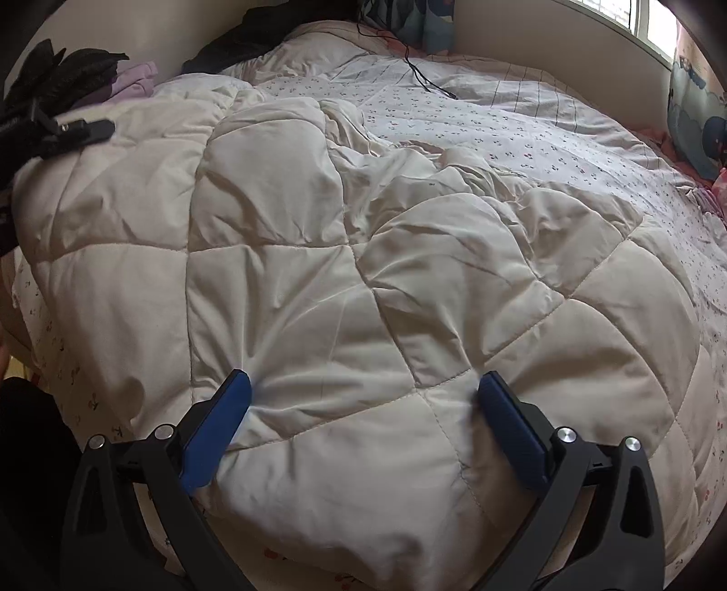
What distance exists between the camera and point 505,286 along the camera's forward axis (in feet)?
0.407

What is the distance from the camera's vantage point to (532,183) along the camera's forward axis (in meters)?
0.183

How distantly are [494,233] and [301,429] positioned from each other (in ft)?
0.447

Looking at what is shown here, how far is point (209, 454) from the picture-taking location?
7.3cm

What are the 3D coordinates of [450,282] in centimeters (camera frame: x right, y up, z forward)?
(4.2, 0.8, 12.8)

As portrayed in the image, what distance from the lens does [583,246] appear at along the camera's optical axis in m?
0.133

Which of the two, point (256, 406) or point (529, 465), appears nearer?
point (529, 465)

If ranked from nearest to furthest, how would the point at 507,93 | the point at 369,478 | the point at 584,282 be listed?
1. the point at 369,478
2. the point at 584,282
3. the point at 507,93

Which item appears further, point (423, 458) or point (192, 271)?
point (192, 271)

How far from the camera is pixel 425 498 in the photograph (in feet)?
0.267

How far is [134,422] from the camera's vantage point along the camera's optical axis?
0.095m

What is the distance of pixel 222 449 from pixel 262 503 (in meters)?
0.026

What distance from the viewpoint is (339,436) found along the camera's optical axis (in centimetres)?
9.9

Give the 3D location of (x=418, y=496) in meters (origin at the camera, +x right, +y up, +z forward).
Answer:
(0.020, -0.070, 0.082)

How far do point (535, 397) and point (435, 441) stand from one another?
46 mm

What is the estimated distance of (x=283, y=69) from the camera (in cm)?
49.2

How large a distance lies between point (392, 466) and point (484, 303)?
8.1 centimetres

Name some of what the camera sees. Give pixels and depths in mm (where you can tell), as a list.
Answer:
- cream quilted comforter (346, 282): 139 mm
- black cable (427, 77)
